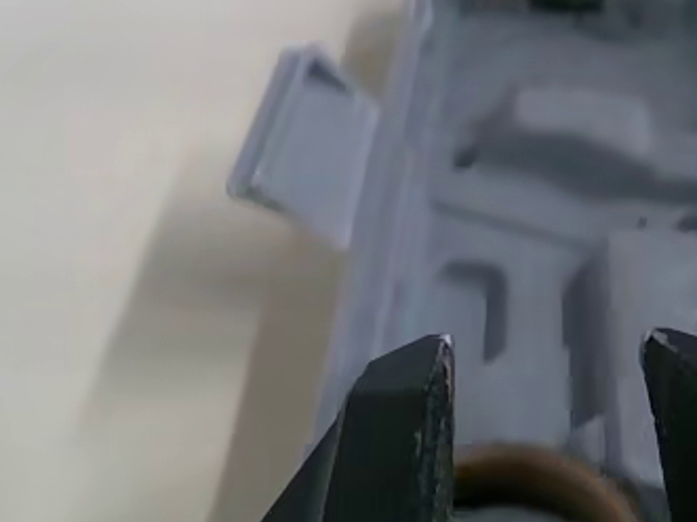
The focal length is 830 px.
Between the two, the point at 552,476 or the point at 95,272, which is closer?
the point at 552,476

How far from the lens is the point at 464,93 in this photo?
18.2cm

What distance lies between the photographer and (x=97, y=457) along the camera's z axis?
0.12 metres

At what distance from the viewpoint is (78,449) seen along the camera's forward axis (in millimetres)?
127

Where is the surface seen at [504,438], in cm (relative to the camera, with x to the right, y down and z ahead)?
(2.3, 2.7, 12.1)

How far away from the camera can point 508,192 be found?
0.16 meters

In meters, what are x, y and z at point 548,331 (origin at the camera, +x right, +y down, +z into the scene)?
(0.034, 0.012, 0.135)

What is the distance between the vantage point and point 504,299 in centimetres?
14.1

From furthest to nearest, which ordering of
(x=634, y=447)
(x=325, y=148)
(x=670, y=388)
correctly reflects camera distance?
(x=325, y=148) → (x=634, y=447) → (x=670, y=388)

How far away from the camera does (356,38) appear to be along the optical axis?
195mm

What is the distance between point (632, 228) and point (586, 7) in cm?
7.7

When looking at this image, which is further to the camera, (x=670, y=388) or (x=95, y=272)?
(x=95, y=272)

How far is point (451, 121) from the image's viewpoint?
174 mm

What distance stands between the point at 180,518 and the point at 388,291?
1.71 inches

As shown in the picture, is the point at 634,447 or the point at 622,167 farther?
the point at 622,167

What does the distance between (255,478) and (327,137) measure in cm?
5.7

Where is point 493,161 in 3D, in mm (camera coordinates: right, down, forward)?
(29, -20, 162)

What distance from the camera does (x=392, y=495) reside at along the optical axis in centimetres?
6.7

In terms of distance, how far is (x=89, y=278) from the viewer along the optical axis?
0.15 metres

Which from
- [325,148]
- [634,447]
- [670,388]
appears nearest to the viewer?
[670,388]

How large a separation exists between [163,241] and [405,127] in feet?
0.16

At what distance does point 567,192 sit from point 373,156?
40mm

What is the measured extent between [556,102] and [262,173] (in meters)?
0.06
